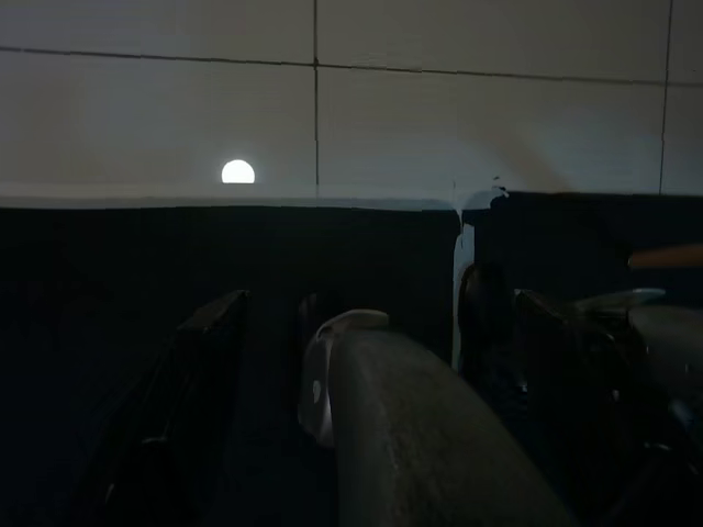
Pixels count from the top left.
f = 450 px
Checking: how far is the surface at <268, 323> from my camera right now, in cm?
65.2 cm.
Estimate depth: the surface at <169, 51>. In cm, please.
61.2 cm.
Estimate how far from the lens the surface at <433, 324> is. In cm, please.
69.7 cm.
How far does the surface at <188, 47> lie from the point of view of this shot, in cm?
61.5 cm.
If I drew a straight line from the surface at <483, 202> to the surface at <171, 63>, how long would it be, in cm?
49.4 cm.
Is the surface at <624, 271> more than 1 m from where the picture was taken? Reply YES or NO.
NO.
